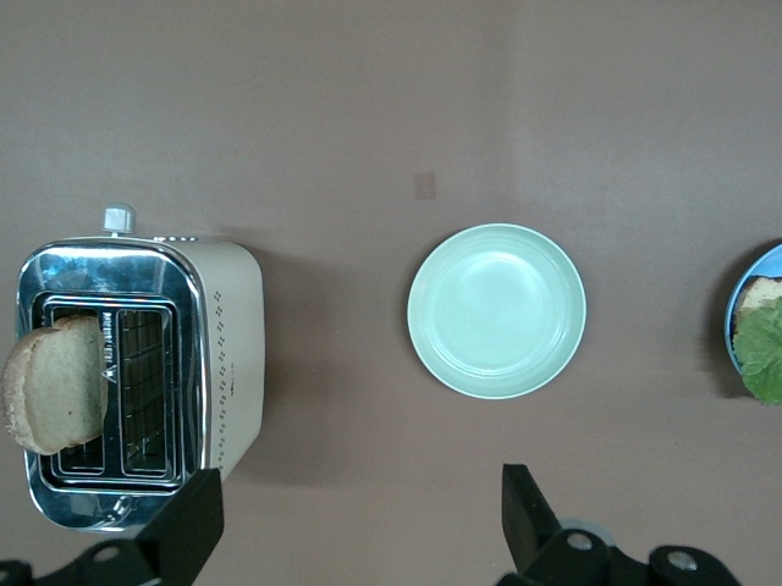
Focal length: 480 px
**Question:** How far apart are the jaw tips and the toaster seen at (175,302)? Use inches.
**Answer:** about 10.5 inches

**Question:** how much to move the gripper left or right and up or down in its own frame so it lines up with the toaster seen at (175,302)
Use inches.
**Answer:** left 6.4 inches; up 1.6 inches

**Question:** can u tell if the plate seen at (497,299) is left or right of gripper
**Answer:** right

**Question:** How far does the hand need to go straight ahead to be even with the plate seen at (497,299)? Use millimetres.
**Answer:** about 383 millimetres

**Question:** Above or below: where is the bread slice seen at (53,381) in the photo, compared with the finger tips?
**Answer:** above

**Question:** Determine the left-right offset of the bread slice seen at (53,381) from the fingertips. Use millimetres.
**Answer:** left 250 millimetres

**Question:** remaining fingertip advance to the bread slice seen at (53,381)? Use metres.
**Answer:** about 0.191 metres

